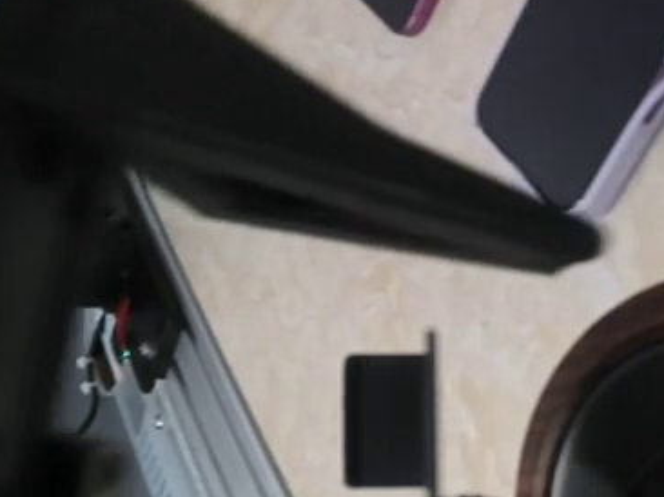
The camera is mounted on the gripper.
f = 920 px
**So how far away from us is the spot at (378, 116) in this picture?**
415 millimeters

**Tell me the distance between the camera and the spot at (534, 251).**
125 millimeters

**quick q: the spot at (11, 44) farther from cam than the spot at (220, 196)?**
no

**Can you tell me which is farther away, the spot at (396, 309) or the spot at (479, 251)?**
the spot at (396, 309)

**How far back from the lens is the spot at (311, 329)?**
450 millimeters

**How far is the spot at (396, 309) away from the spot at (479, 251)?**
260 millimeters

